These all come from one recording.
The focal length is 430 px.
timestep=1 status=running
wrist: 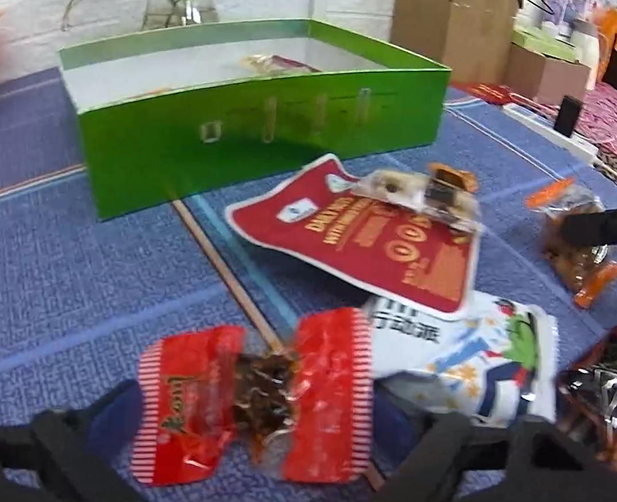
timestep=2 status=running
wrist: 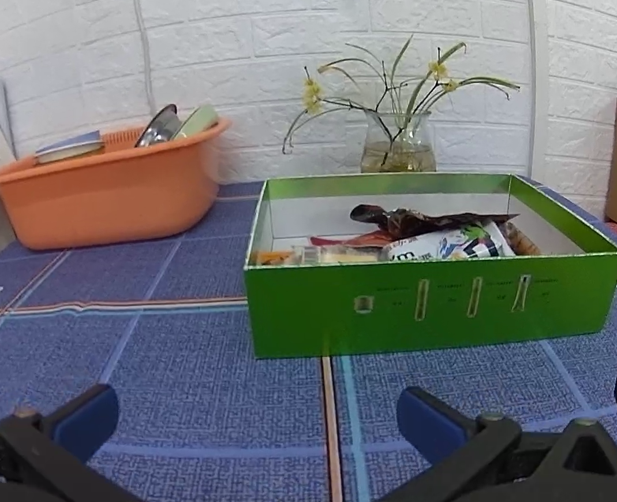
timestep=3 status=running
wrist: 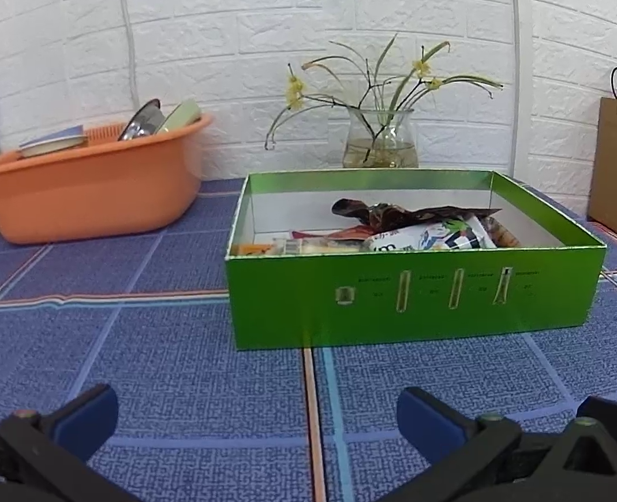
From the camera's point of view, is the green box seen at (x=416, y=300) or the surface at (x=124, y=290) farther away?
The surface at (x=124, y=290).

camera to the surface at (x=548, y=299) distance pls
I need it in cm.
Around 28.1 centimeters.

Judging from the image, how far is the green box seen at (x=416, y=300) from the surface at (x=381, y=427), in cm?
Around 8.8 centimeters.

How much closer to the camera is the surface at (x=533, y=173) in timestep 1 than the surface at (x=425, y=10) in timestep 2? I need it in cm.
26.1 centimeters.

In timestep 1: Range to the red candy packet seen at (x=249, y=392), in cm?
Around 13.3 centimeters.

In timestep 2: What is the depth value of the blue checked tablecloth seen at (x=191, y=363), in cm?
Around 28.3 centimeters.

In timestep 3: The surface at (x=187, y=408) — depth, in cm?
Around 23.3 centimeters.

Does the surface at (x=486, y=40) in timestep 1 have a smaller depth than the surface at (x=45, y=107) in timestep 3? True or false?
False.

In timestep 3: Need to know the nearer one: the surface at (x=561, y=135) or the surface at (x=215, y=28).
The surface at (x=215, y=28).

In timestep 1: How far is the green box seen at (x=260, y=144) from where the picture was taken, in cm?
Around 26.2 centimeters.

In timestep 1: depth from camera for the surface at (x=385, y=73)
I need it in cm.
Around 27.9 centimeters.

